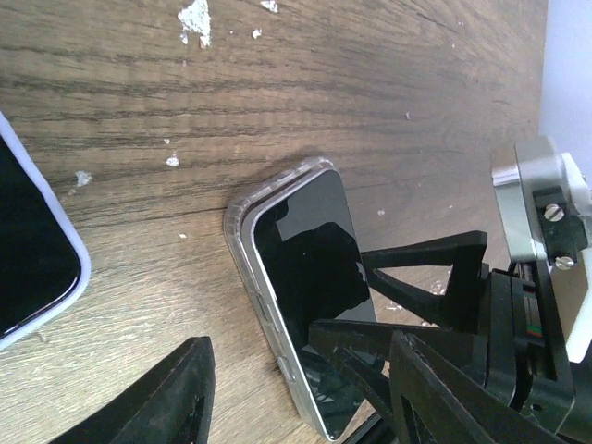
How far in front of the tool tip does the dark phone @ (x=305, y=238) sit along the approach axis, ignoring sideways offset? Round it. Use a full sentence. Only counting the approach direction, the dark phone @ (x=305, y=238) is forward of the fingertip plane by 4 in.
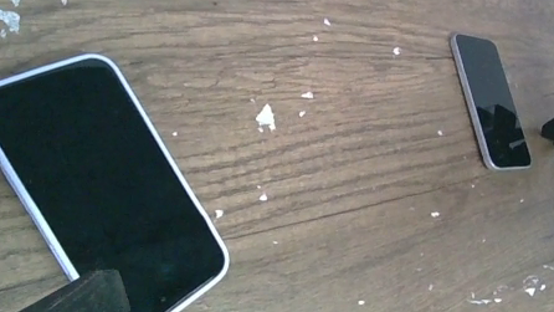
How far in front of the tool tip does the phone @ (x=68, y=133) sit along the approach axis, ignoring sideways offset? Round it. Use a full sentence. Only counting the approach direction, the phone @ (x=68, y=133) is forward of the fingertip plane by 6 in.
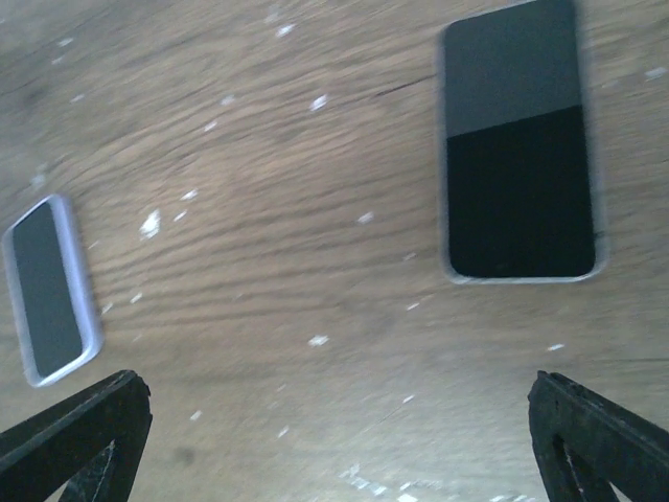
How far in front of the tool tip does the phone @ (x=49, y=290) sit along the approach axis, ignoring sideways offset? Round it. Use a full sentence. Only counting the approach direction, the phone @ (x=49, y=290) is forward of the fingertip plane by 9 in.
